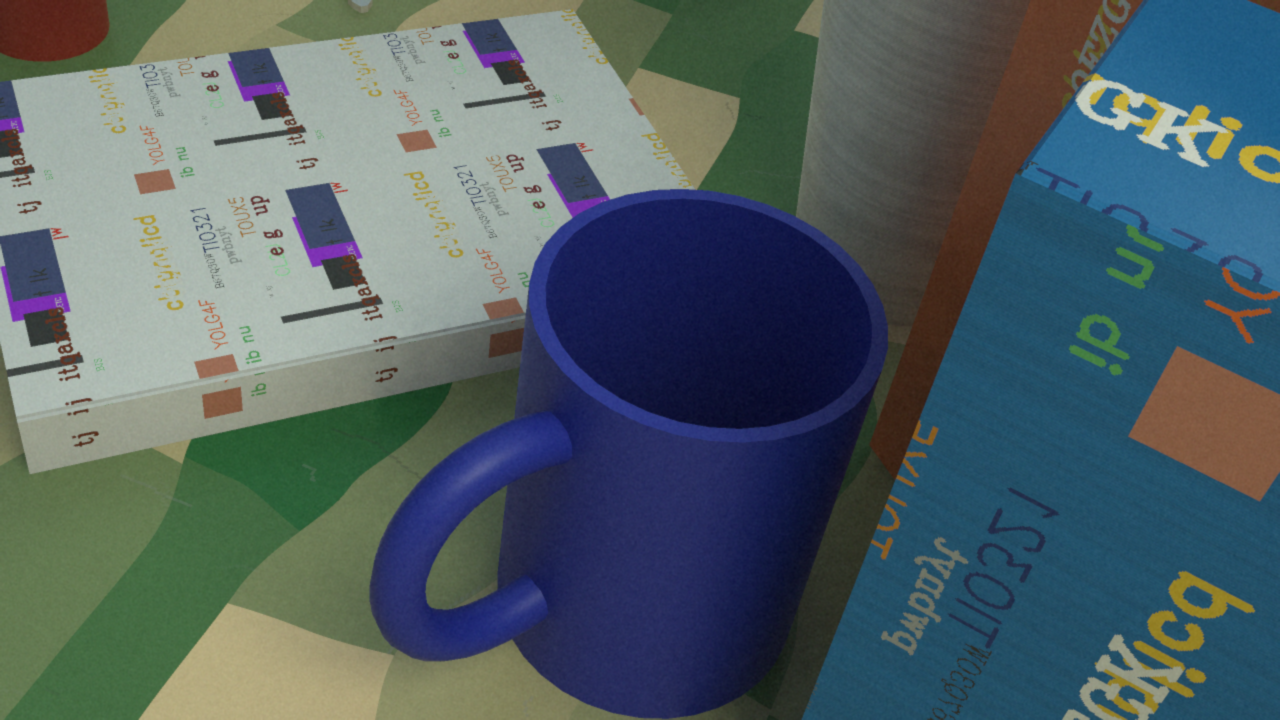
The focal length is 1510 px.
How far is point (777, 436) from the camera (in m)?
0.25
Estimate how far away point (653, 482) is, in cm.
26.0
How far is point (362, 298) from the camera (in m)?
0.36
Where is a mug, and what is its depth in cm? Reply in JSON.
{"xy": [634, 498], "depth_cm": 26.5}
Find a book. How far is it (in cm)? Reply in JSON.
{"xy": [293, 223], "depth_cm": 37.7}
